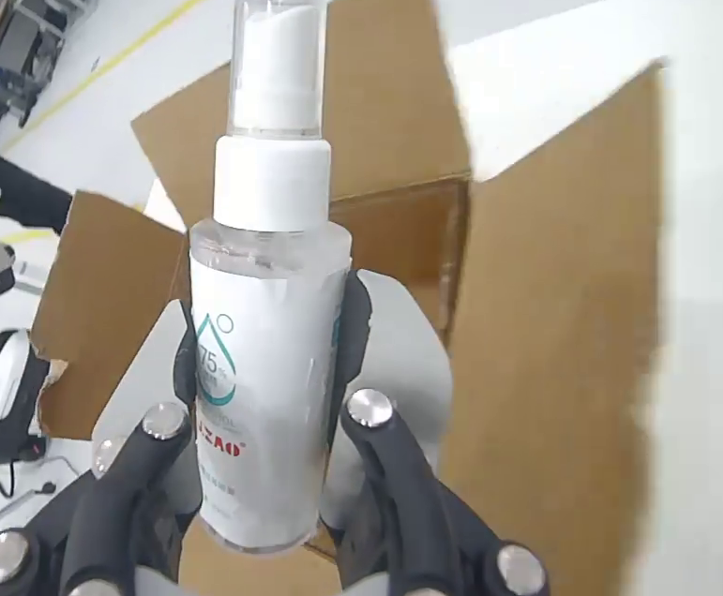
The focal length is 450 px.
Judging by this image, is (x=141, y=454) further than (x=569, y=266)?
No

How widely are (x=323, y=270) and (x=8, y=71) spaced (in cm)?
591.0

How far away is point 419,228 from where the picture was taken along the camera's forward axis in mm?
351

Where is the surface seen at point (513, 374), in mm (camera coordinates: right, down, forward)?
(63, 33, 204)

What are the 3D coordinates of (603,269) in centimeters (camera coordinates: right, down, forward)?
(8.5, -1.0, 17.6)

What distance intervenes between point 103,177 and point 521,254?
297.2cm

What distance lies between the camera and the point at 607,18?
1.453 feet

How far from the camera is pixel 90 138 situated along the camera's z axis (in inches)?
115.11

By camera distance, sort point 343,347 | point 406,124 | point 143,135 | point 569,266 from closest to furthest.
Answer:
point 343,347, point 569,266, point 406,124, point 143,135

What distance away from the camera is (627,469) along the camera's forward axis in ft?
0.483

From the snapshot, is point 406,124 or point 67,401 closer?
point 406,124

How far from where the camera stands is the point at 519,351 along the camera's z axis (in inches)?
8.08

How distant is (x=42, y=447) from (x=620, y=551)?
8.323 ft

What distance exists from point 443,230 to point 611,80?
22.4cm

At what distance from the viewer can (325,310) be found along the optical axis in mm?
108

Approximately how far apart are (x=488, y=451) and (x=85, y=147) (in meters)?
3.566

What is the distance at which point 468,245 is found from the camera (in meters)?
0.267

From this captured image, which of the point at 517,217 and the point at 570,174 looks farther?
the point at 517,217

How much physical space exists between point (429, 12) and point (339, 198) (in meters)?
0.132

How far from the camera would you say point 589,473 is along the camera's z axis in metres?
0.159

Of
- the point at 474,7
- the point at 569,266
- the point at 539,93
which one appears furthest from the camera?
the point at 474,7

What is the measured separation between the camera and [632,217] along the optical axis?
0.554ft

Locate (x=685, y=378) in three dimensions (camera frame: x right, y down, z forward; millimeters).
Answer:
(218, 55, 335)
